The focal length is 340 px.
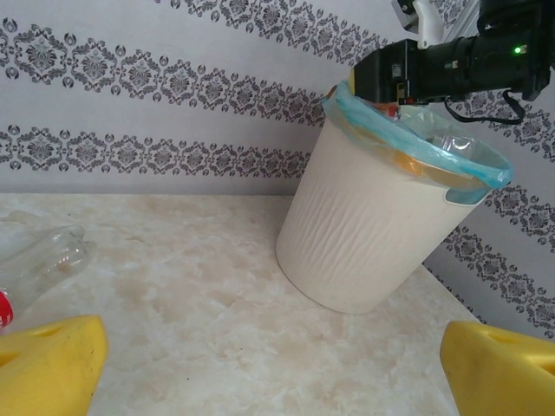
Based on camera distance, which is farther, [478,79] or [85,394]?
[478,79]

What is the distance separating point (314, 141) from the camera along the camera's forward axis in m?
0.759

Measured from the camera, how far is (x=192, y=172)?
64.8 centimetres

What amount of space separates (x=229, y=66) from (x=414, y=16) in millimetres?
287

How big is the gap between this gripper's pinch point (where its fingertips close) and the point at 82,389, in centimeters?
5.0

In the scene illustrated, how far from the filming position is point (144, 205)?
1.906 feet

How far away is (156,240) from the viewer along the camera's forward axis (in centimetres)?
52.7

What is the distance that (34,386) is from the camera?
0.067 metres

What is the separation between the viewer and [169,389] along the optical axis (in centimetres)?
35.9

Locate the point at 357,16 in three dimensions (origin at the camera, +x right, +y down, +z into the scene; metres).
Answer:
(0.155, -0.350, 0.610)

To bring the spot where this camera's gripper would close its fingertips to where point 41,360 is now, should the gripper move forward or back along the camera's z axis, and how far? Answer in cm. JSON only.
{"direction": "back", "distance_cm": 2.5}

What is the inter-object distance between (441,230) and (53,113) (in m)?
0.554

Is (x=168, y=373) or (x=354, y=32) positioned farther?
(x=354, y=32)

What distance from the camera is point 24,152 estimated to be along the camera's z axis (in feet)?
1.567

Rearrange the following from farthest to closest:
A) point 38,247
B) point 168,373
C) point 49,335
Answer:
1. point 38,247
2. point 168,373
3. point 49,335

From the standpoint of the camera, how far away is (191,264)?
514 mm

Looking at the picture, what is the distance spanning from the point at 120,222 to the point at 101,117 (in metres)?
0.159

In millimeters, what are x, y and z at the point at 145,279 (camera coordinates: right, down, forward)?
(-171, 93, 461)

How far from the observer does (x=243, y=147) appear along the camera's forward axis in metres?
0.672

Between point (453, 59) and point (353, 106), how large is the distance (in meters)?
0.115

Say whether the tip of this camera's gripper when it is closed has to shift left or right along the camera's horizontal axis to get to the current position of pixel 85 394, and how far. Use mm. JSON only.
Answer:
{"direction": "left", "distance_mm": 48}

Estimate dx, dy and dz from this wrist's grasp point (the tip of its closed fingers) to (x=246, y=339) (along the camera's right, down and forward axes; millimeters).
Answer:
(-33, 134, 351)

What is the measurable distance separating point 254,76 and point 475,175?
38.1 cm

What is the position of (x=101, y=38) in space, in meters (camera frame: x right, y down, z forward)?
(-0.222, -0.224, 0.439)

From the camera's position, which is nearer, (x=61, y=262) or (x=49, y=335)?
(x=49, y=335)

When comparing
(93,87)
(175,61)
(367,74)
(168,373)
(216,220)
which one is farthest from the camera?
(216,220)

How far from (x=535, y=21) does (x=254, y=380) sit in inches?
18.26
